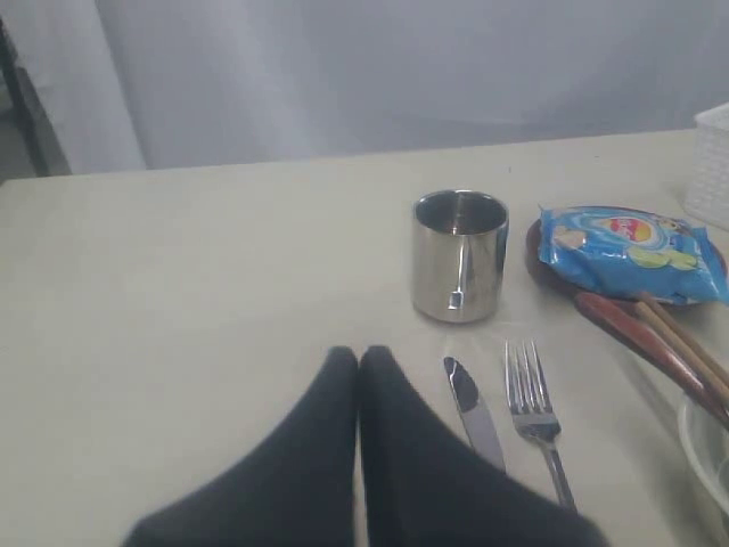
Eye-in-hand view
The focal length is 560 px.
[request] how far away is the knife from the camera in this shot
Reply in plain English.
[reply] From the viewpoint of this photo, the knife is 346 mm away.
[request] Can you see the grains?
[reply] No.
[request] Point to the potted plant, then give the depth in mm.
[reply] I'd need a view that shows the potted plant, and this one doesn't.
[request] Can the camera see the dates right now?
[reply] No.
